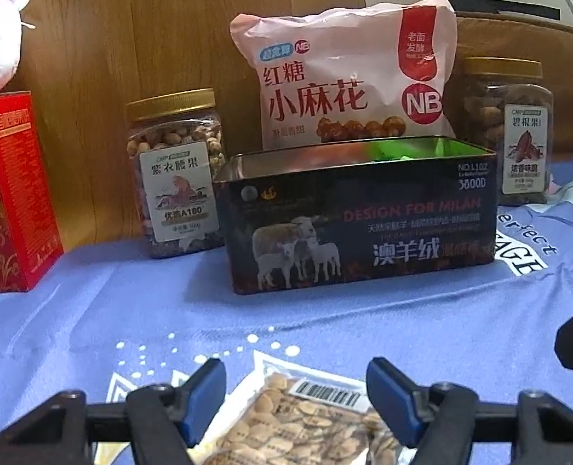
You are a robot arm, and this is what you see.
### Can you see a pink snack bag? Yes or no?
Yes

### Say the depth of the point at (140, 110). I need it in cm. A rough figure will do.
36 cm

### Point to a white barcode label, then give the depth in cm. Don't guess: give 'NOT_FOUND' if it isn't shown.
(328, 394), 17 cm

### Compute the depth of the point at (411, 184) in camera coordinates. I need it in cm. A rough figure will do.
27 cm

